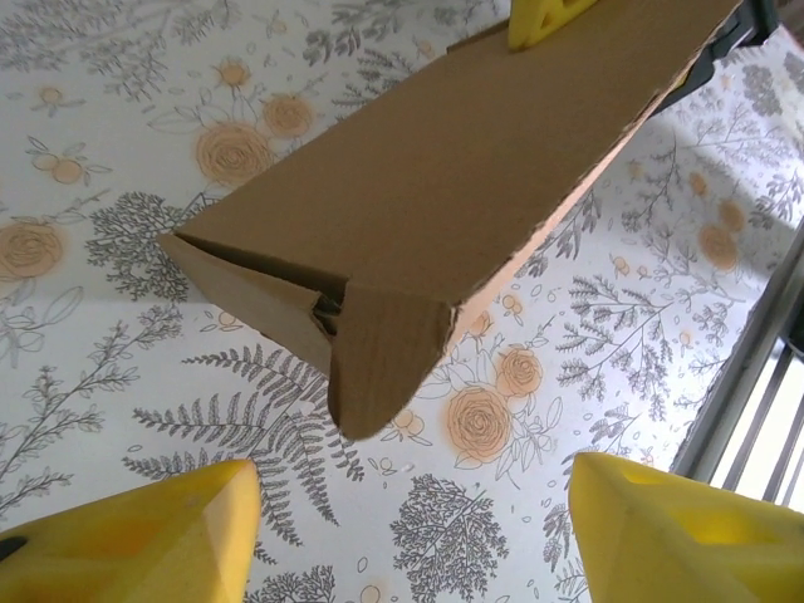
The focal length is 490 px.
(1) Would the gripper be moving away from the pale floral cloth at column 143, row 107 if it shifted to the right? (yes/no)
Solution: Yes.
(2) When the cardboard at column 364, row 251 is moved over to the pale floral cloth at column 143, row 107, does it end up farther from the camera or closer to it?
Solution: Farther.
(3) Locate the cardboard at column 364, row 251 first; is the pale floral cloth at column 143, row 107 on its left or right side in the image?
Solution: Left.
